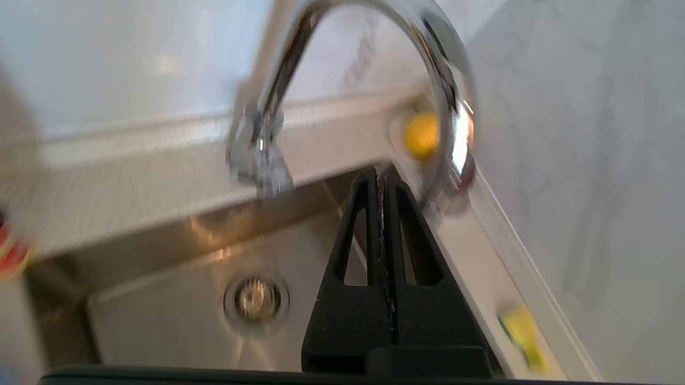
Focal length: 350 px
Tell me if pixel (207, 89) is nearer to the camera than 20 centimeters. no
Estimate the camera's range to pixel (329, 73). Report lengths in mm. Depth: 477 millimeters.
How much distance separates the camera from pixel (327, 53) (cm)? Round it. It's about 44 centimeters away.
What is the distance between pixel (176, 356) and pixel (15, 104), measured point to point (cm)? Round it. Straight line: 41 centimeters.
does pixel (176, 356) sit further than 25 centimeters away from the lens yes
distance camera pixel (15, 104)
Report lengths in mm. Pixel (15, 104) sits about 295 millimeters away.
